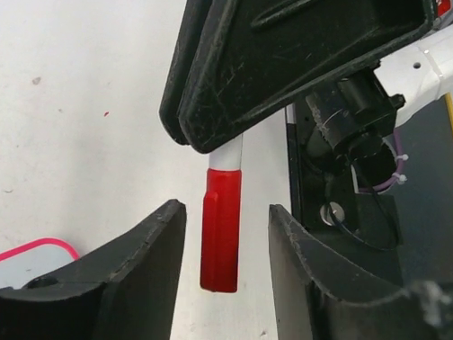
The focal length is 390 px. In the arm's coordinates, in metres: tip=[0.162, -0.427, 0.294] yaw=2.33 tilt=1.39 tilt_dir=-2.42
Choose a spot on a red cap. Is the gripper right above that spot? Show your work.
Red cap: at (222, 189)
Going straight down, the gripper lands at: (224, 210)
Offset right in the picture ≈ -0.006 m
Offset up in the picture ≈ -0.004 m
Picture right, in the arm's axes = (cos(yaw), sin(yaw)) = (cos(2.33), sin(2.33)) = (-0.688, 0.725)
Picture up, in the arm's axes = (-sin(yaw), cos(yaw)) = (-0.725, -0.688)
Move = offset right * picture right + offset up * picture up = -0.006 * (-0.688, 0.725) + (-0.004) * (-0.725, -0.688) = (0.007, -0.002) m
Target = tip + move = (0.162, -0.427) + (0.007, -0.002) = (0.169, -0.429) m
Length of the move = sqrt(0.007^2 + (-0.002)^2) = 0.007 m
Lined up (within 0.02 m)? 0.007 < 0.02, so yes
